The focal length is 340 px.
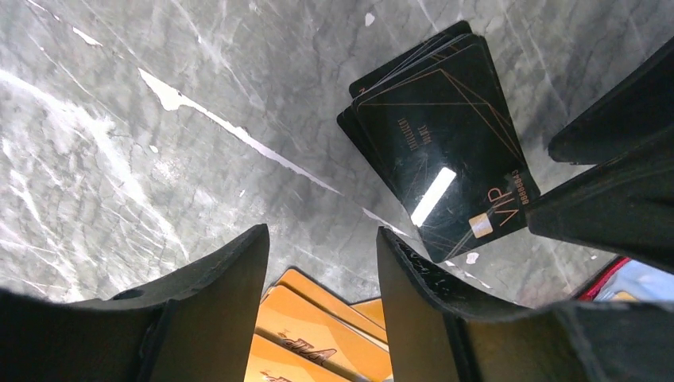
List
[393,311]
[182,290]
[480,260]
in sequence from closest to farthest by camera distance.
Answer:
1. [182,290]
2. [393,311]
3. [480,260]

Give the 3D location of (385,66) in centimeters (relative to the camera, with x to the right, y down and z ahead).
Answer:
(2.1, -5.2, 14.2)

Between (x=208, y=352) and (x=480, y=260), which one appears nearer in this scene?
(x=208, y=352)

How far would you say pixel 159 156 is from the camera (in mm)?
159

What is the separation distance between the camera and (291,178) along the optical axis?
16.1cm

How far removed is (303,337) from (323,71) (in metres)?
0.139

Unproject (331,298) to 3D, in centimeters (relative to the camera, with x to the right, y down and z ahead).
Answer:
(-0.3, 5.6, 18.2)

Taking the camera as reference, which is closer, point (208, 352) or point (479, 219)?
point (208, 352)

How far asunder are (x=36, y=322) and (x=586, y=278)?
21.5cm

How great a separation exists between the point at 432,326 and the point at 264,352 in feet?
0.500

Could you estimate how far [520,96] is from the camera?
0.474 ft

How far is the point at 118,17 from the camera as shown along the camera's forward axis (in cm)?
13.8

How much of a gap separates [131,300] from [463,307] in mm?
66

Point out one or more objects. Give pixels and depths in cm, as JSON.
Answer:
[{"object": "black cards", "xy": [441, 151], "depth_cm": 15.0}]

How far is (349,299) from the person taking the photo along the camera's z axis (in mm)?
185

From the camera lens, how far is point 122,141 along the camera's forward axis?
157mm

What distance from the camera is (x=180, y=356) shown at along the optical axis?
0.066 m

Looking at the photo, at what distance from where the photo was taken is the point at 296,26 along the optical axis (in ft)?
0.451
